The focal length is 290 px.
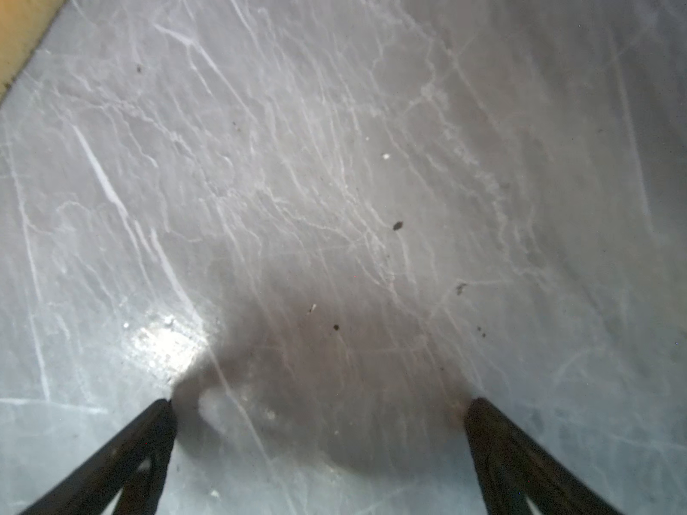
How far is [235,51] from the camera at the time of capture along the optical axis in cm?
9.1

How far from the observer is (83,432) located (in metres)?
0.095

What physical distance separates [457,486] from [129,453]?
0.102 m

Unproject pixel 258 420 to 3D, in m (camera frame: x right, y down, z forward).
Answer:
(-0.029, 0.052, 0.099)

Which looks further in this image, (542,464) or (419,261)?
(419,261)

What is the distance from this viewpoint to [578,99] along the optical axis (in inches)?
3.86

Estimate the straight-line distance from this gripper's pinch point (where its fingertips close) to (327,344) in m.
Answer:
0.021

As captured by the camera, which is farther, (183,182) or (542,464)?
(183,182)

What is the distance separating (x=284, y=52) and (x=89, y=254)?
9.1 cm

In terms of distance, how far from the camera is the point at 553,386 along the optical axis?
0.103 m

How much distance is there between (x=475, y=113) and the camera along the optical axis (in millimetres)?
96

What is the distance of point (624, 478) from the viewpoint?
10.7 cm

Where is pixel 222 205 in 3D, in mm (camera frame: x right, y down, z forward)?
(-41, -16, 93)

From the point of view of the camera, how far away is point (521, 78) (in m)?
0.097

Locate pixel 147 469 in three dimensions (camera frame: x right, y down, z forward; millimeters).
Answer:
(-56, 56, 79)

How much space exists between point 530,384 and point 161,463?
120 millimetres

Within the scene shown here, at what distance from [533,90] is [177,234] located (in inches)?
4.92

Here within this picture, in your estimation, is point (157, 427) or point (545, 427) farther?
point (545, 427)

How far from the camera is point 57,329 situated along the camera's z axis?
3.65 inches

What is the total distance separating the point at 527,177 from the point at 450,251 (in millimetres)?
34

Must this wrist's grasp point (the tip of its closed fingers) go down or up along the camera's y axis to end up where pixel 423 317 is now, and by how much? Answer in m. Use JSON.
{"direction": "up", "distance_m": 0.029}

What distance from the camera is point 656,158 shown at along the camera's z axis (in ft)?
0.331

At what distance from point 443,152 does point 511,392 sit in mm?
79

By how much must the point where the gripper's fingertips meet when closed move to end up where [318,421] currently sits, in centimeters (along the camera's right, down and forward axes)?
(-0.1, 0.4, 0.4)

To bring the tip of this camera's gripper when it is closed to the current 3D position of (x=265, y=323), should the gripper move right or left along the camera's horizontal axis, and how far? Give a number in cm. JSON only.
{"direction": "left", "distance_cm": 1.9}
